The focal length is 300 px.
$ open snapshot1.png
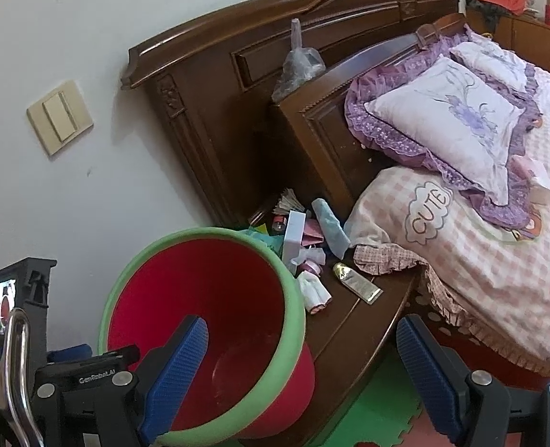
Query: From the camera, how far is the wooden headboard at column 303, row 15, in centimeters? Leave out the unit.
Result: 54.2
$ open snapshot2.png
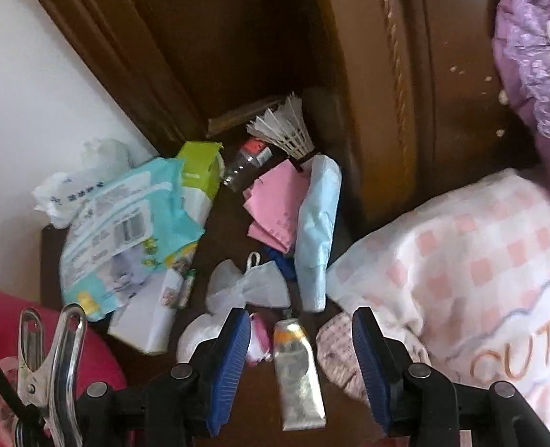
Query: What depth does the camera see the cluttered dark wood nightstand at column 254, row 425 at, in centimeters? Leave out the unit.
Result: 23.2
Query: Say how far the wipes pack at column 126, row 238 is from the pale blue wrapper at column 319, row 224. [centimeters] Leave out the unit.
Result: 17.2
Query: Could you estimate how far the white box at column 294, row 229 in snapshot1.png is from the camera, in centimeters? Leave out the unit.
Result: 52.5
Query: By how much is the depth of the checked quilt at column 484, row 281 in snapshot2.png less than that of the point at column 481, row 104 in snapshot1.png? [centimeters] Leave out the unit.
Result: 57.5
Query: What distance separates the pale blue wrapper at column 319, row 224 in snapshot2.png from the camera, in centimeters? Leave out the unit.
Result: 22.6
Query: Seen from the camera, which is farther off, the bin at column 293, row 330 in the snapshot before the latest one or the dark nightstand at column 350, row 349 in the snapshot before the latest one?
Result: dark nightstand
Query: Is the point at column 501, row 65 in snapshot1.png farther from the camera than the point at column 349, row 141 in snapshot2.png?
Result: yes
